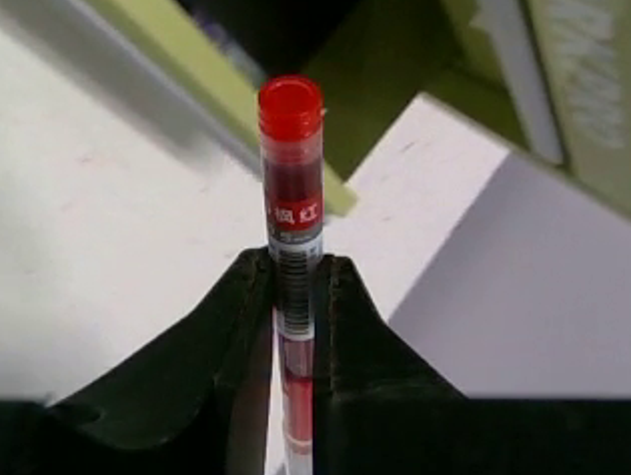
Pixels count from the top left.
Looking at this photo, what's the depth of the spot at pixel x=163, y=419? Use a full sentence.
The depth of the spot at pixel x=163, y=419 is 73 mm.
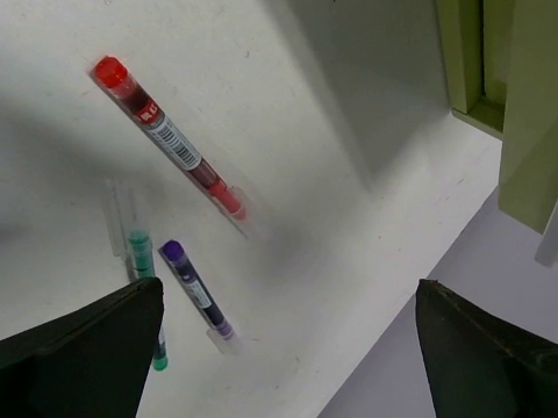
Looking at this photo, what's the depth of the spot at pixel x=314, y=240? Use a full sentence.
The depth of the spot at pixel x=314, y=240 is 339 mm.
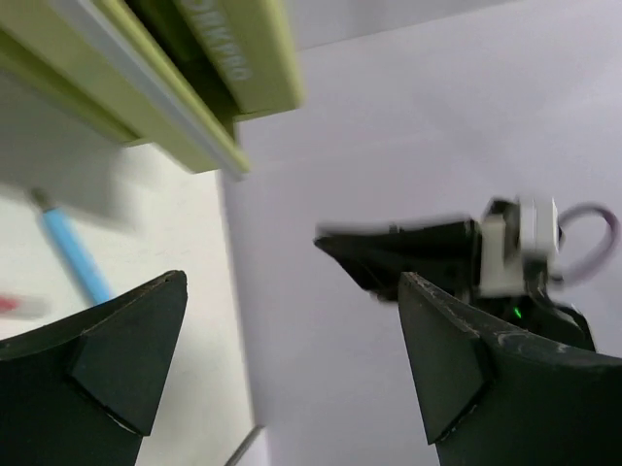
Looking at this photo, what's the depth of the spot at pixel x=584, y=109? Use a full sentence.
The depth of the spot at pixel x=584, y=109 is 701 mm.
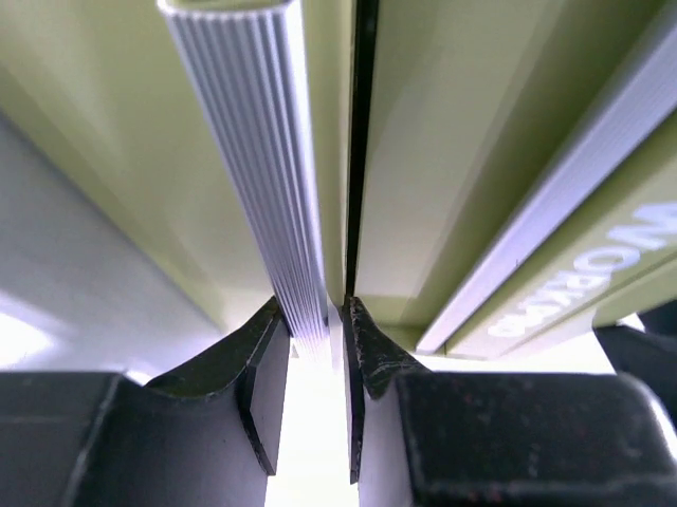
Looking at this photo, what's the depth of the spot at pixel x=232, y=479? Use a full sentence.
The depth of the spot at pixel x=232, y=479 is 65 mm.
